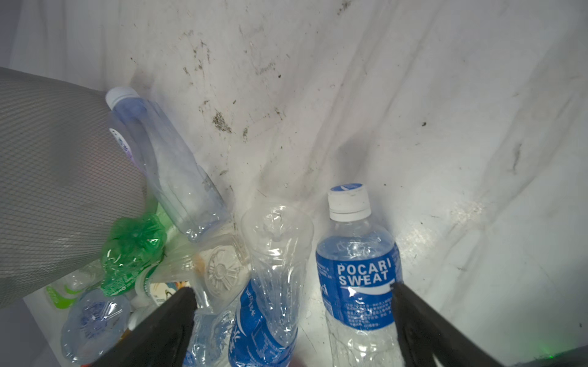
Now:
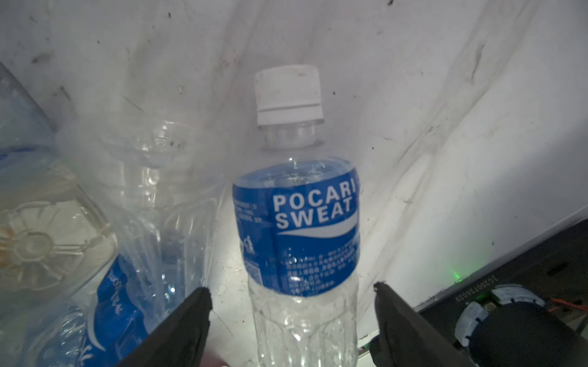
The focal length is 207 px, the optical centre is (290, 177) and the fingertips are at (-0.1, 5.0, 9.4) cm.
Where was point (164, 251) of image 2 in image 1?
[282, 286]
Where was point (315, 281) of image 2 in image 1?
[365, 321]
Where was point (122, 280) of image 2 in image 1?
[253, 295]
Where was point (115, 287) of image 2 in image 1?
[249, 299]
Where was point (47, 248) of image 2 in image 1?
[224, 272]
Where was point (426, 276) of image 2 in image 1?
[497, 343]
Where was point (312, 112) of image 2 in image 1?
[363, 214]
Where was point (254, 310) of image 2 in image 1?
[329, 333]
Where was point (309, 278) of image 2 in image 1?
[361, 318]
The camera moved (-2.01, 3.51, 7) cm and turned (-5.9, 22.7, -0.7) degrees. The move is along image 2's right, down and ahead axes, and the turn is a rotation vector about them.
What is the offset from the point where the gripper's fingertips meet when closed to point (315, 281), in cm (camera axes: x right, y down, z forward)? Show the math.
Same point in image 1: (365, 321)
Lens distortion: small
Corrected for the turn = (365, 321) rotated by (5.9, -22.7, 0.7) degrees = (277, 285)
Disparity in x = 277 − 315 = -38 px
Pixels from centre = 277 − 290 = -13 px
Depth = (focal length × move right − pixels from centre × move ahead) ÷ disparity = (207 × (-2.01) − (-13) × 7) ÷ (-38) = (-416.07 − (-91)) ÷ (-38) = -325.07 ÷ (-38) = 8.6 cm
Right of the camera ≈ 1.0 cm
Down from the camera ≈ 4.0 cm
Offset = (right, down, depth) − fingertips = (1.0, 4.0, 8.6) − (-0.1, 5.0, 9.4) = (1.1, -1.0, -0.8) cm
Between the fingers? maybe
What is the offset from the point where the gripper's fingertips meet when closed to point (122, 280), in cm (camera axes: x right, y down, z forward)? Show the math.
Same point in image 1: (253, 295)
Lens distortion: small
Corrected for the turn = (253, 295) rotated by (5.9, -22.7, 0.7) degrees = (160, 284)
Disparity in x = 160 − 122 = 38 px
Pixels from centre = 160 − 290 = -130 px
Depth = (focal length × move right − pixels from centre × move ahead) ÷ disparity = (207 × (-2.01) − (-130) × 7) ÷ 38 = (-416.07 − (-910)) ÷ 38 = 493.93 ÷ 38 = 13.0 cm
Right of the camera ≈ -10.6 cm
Down from the camera ≈ 6.1 cm
Offset = (right, down, depth) − fingertips = (-10.6, 6.1, 13.0) − (-0.1, 5.0, 9.4) = (-10.5, 1.1, 3.6) cm
Between the fingers? no
